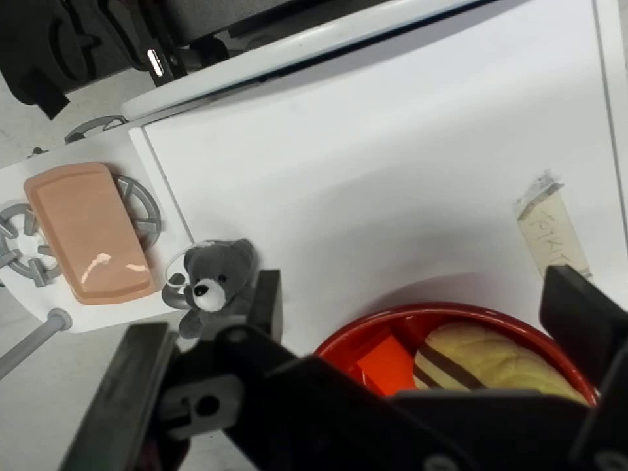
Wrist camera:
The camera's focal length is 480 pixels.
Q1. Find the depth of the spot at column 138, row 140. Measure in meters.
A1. Around 0.283 m.

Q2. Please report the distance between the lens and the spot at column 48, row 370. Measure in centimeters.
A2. Around 146.9 cm.

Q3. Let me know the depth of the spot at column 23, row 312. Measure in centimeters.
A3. Around 140.3 cm.

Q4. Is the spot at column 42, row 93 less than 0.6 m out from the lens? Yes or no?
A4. Yes.

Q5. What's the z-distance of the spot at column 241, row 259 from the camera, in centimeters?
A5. Around 28.3 cm.

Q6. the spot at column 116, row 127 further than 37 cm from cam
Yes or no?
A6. Yes.

